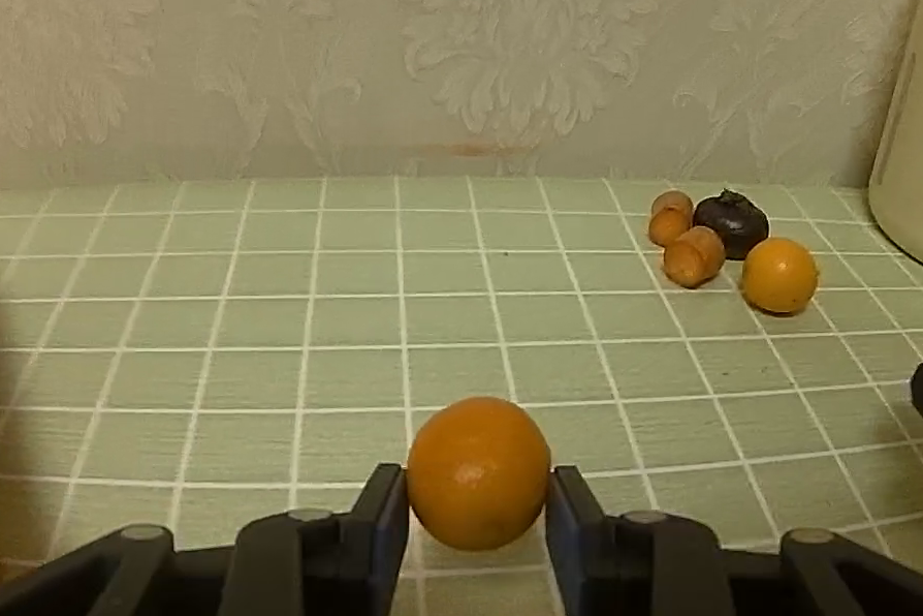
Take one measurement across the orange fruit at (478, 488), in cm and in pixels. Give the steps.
Actual size ~ 3.1 cm
Endpoints: (478, 397), (478, 550)
Size in pixels = 550 - 397 = 153 px
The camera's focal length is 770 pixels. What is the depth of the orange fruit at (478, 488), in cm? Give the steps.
Distance = focal length * actual size / size in pixels = 770 * 3.1 / 153 = 15.6 cm
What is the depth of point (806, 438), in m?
0.263
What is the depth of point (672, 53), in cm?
41.0
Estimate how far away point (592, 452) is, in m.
0.253
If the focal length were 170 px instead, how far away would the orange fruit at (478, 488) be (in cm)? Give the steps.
Distance = focal length * actual size / size in pixels = 170 * 3.1 / 153 = 3.4 cm
